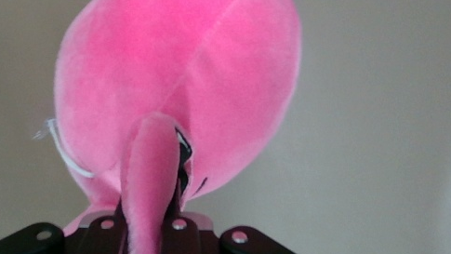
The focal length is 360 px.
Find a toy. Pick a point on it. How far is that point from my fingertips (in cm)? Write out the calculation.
Where the fingertips would meet: at (152, 213), depth ≈ 16.4 cm
Toy: at (175, 78), depth ≈ 17.6 cm
Ahead = object depth - fingertip depth = 17.6 - 16.4 = 1.2 cm
Right of the fingertips ≈ 1.1 cm
Down from the fingertips ≈ -6.2 cm
Straight-line distance = √(ahead² + right² + down²) = √(1.2² + 1.1² + (-6.2)²) = 6.4 cm
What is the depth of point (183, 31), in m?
0.182
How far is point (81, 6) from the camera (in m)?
0.437
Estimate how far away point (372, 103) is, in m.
0.436
